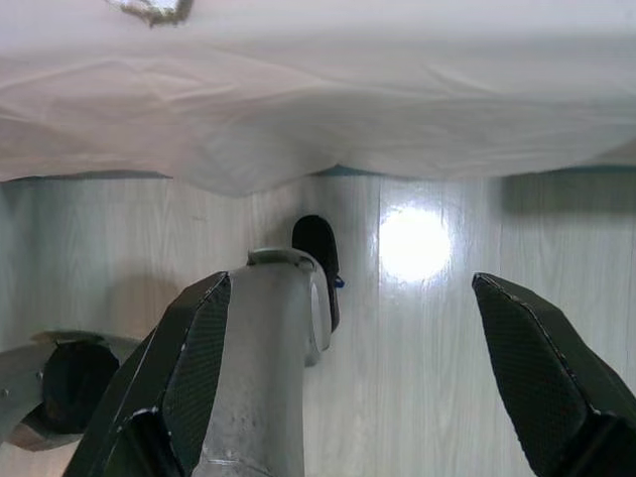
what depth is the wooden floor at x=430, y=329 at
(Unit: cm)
64.6 cm

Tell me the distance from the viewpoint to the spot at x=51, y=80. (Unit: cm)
25.5 cm

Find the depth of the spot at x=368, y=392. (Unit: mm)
666 mm

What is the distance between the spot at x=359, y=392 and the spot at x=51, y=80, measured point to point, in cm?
59.0 cm

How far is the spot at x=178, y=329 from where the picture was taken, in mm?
82 mm

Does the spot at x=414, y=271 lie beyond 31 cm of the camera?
Yes

